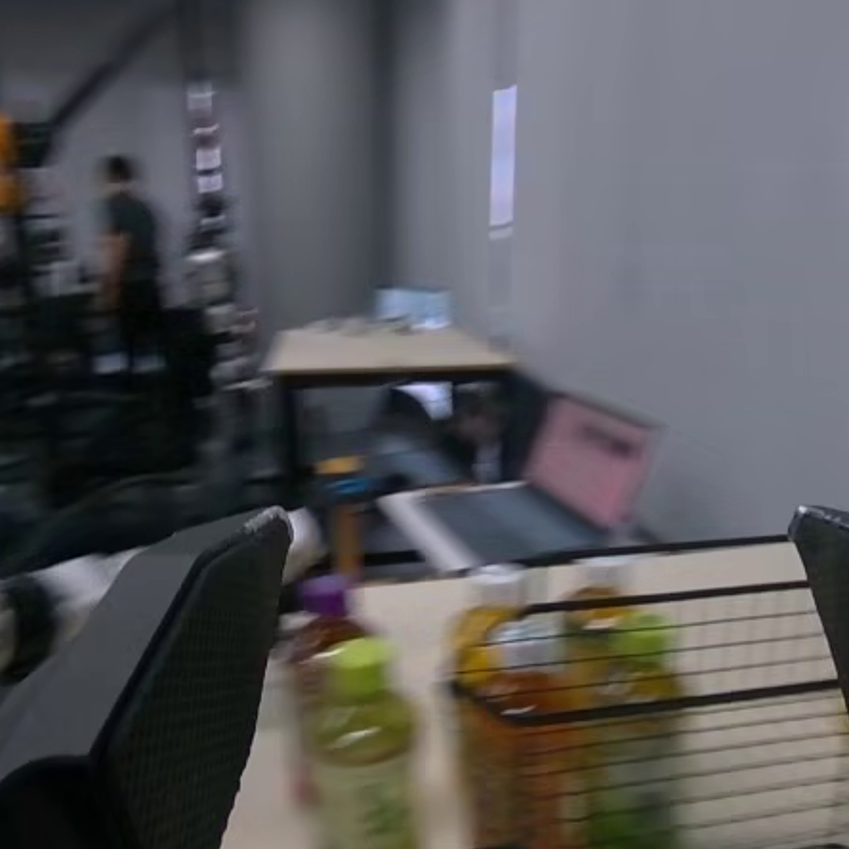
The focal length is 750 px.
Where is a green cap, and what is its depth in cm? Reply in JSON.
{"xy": [361, 659], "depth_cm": 38.6}
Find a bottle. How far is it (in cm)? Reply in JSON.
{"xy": [361, 745], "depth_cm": 38.2}
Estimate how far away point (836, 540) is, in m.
0.094
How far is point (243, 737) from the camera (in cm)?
8.3
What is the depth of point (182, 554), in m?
0.077
